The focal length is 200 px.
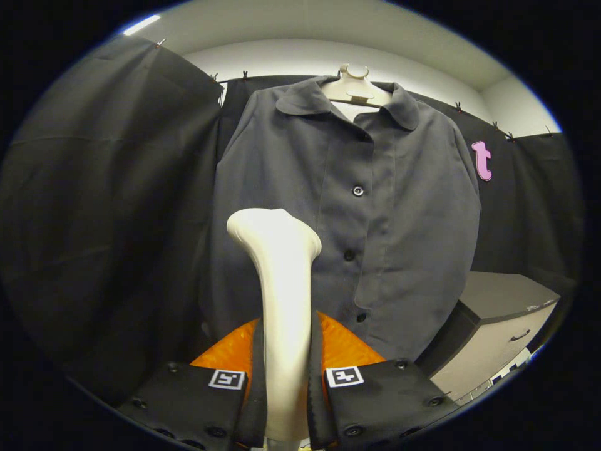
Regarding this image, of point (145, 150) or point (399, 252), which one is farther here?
point (145, 150)

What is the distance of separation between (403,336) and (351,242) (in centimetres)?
18.5

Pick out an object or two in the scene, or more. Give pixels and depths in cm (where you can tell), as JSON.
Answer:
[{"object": "shirt", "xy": [377, 207], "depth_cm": 26.4}, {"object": "grey cabinet", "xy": [499, 326]}, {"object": "pale wall", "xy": [289, 59]}, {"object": "hanger", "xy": [353, 88]}]

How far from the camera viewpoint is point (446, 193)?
0.250 m

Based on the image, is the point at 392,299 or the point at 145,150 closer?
the point at 392,299

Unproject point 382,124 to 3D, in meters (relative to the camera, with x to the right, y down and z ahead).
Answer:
(0.130, -0.182, 0.269)

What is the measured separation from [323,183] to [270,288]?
0.639 feet

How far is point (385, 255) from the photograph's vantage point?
0.258 metres

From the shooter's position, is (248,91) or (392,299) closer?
(392,299)

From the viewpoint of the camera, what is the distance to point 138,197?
50.9cm

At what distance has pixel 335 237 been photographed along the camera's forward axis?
0.272m

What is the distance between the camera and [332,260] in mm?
271

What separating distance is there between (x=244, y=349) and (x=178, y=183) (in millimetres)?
820

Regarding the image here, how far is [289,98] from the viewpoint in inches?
11.44

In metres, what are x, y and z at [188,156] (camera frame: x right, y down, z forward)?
(-0.472, -0.347, 0.740)

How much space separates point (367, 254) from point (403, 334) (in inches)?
6.10

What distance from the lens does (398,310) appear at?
243 mm

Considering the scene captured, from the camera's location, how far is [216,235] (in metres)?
0.254
